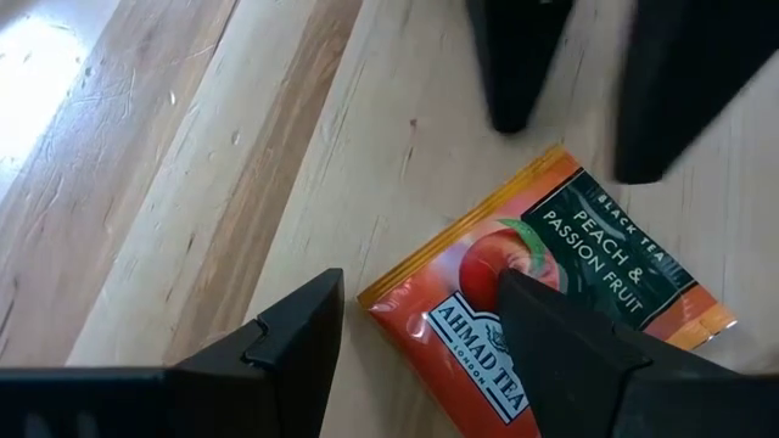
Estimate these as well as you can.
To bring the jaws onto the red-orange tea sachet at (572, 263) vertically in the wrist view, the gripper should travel 0.01 metres up.
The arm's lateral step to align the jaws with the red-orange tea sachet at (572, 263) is 0.04 metres right.
